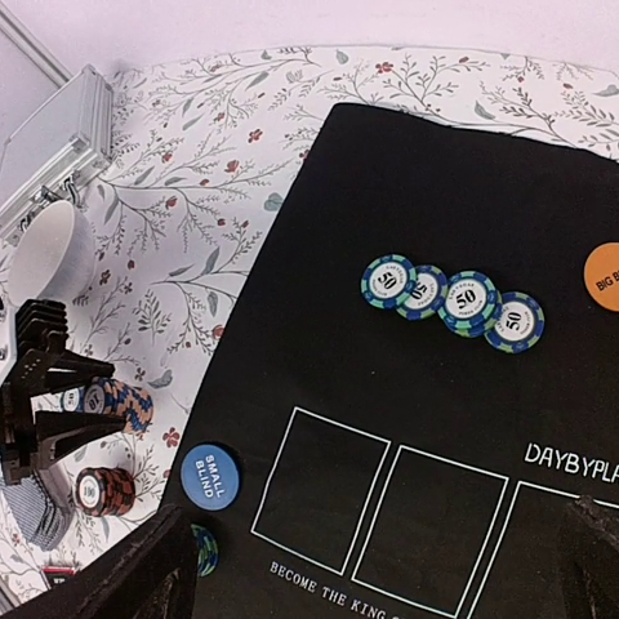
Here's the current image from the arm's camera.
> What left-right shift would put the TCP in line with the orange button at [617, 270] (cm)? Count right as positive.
16.3
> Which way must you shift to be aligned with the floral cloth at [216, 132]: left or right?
left
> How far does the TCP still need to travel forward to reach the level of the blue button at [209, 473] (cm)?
14.5
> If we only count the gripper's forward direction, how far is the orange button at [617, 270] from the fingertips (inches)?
7.3
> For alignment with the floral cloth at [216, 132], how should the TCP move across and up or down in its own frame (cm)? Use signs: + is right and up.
[-16.6, 7.6]
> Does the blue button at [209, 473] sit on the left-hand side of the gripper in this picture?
yes
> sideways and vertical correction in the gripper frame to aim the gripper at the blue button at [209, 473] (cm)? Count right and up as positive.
[-11.6, -14.1]
